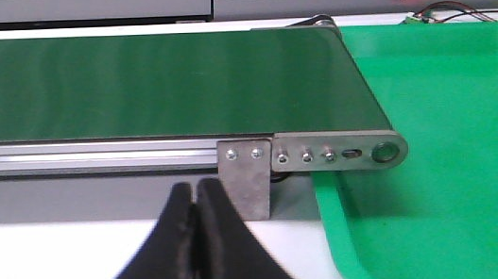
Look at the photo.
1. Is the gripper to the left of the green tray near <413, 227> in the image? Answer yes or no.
Yes.
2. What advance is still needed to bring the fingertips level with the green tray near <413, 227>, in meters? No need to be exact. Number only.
0.16
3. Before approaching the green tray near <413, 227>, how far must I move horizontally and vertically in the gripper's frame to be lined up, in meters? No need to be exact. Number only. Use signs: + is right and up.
(0.14, -0.12)
